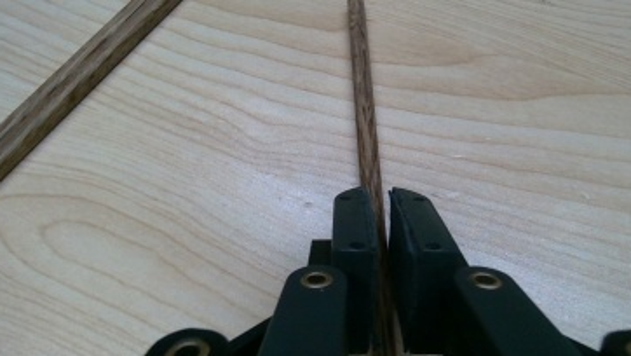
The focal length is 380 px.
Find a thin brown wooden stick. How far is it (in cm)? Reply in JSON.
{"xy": [44, 109], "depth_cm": 13.2}
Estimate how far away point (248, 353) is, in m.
0.065
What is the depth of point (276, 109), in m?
0.138
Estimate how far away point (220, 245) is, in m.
0.114
